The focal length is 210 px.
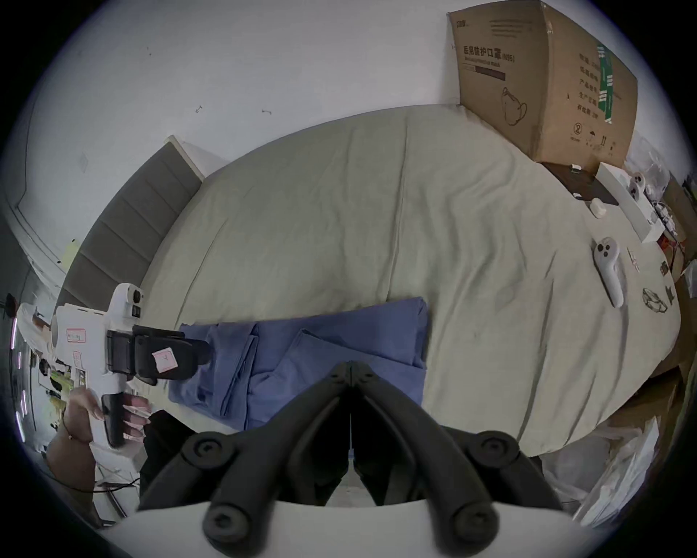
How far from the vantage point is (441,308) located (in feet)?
0.816

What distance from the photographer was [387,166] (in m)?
0.444

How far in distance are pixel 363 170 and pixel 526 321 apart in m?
0.453

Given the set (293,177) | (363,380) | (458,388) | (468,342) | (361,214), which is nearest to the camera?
(363,380)

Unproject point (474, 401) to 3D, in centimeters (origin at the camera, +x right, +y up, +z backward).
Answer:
(14.5, -14.1, -18.1)

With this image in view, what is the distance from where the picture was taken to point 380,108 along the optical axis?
2.430 feet

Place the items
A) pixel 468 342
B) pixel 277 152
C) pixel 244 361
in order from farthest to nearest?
pixel 277 152, pixel 244 361, pixel 468 342

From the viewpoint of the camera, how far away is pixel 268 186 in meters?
0.560

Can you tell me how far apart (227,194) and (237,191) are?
0.237 ft

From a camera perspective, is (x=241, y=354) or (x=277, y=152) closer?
(x=241, y=354)

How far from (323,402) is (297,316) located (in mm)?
246

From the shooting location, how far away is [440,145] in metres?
0.450

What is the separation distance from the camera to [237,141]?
0.853m

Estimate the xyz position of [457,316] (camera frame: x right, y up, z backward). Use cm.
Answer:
(13.9, -4.8, -23.8)

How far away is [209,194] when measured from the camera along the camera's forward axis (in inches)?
29.27

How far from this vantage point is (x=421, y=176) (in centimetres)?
39.3

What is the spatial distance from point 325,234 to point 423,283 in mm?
200

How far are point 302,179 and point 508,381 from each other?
609 millimetres

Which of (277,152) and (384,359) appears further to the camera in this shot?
(277,152)

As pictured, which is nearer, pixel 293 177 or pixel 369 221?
pixel 369 221

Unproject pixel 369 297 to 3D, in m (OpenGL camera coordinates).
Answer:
(0.030, -0.025, -0.286)

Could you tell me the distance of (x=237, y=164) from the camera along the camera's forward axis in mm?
849

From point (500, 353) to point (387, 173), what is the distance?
16.39 inches
